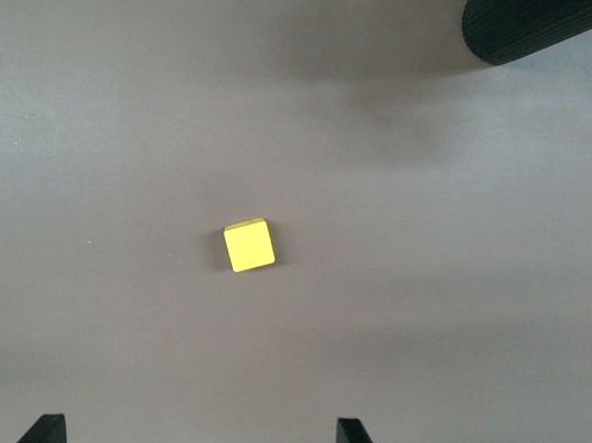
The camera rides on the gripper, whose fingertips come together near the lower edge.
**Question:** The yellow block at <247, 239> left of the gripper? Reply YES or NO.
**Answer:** NO

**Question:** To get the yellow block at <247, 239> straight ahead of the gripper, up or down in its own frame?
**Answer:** up

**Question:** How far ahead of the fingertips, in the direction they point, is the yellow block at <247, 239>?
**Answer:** about 366 millimetres

